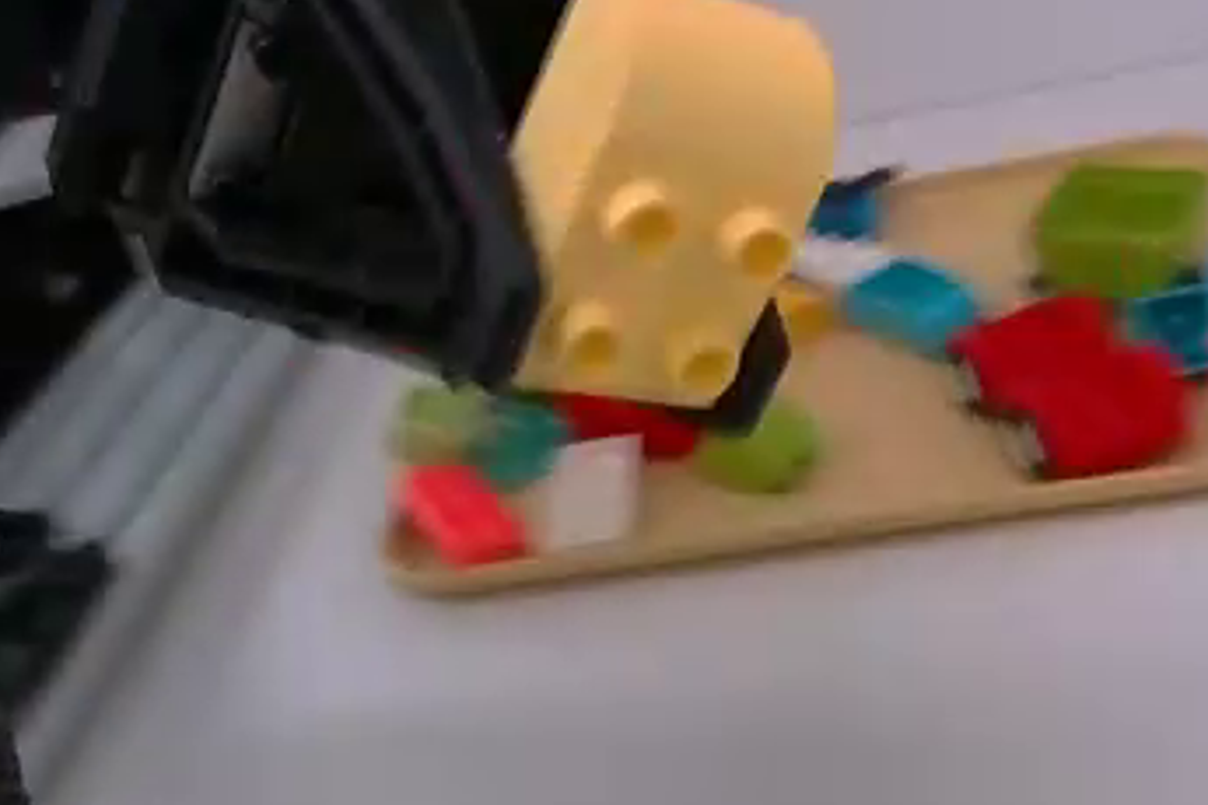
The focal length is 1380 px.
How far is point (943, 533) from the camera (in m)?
0.483
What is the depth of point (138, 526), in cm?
58.4
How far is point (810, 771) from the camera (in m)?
0.405
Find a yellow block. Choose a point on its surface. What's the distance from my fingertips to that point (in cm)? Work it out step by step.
Where the fingertips would meet: pixel (679, 760), depth ≈ 9.5 cm
Yellow block: pixel (688, 117), depth ≈ 15.6 cm
Forward = object depth - fingertip depth = 15.6 - 9.5 = 6.1 cm
Right of the fingertips ≈ 0.1 cm
Down from the fingertips ≈ -5.1 cm
Straight-line distance = √(forward² + right² + down²) = √(6.1² + 0.1² + (-5.1)²) = 8.0 cm
